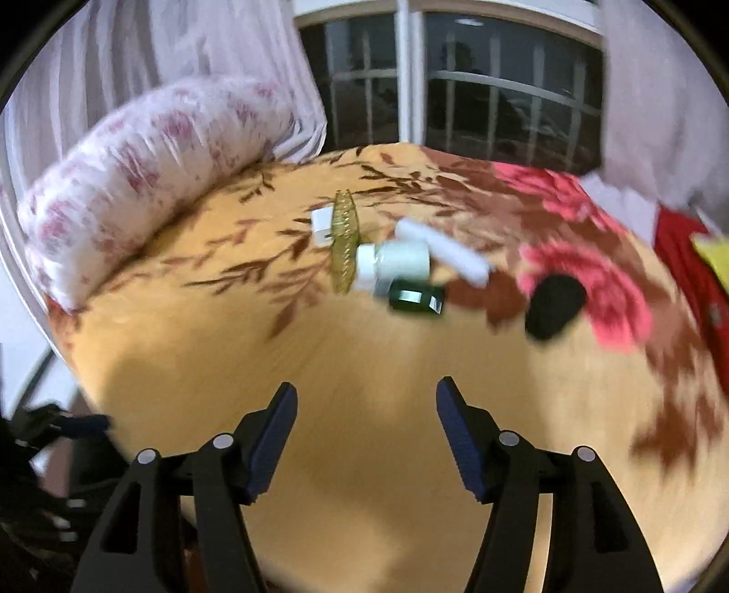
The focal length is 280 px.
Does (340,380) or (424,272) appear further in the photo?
(424,272)

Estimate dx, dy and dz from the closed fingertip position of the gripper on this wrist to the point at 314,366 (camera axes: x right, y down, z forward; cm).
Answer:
(-3.7, -0.3, 5.8)

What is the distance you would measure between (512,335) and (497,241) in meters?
0.146

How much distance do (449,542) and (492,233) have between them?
13.36 inches

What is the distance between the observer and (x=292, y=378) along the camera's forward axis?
0.176 m

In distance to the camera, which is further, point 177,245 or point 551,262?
point 177,245

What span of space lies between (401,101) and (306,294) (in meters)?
0.509

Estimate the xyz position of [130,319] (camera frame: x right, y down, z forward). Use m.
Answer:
(-0.251, 0.002, 0.218)

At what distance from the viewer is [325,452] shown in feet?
0.454

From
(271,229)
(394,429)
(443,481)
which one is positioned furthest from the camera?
(271,229)

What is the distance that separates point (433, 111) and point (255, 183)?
1.548ft

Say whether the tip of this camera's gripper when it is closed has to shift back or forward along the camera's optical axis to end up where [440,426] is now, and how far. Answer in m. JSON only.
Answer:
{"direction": "forward", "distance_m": 0.020}

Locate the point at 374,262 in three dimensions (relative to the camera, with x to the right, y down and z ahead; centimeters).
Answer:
(0.7, -5.0, 25.6)

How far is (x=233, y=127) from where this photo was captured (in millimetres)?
414

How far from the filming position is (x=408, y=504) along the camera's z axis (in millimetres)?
116

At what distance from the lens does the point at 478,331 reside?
228 mm

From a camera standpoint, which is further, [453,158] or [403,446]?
[453,158]

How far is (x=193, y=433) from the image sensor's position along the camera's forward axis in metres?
0.143

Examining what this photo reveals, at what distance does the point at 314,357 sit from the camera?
19.5cm

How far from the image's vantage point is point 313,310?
0.802 feet

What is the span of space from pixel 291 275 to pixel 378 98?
615mm

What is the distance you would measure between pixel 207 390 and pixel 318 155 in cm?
61.4

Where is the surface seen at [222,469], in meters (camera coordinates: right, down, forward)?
(-0.040, 0.041, 0.061)

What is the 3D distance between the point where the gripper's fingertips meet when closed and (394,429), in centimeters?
3.7

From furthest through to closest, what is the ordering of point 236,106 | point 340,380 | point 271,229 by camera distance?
point 236,106, point 271,229, point 340,380

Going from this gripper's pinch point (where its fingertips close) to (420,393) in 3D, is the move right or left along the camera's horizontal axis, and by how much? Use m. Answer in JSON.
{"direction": "right", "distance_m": 0.032}

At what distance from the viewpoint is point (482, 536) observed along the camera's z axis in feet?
0.324
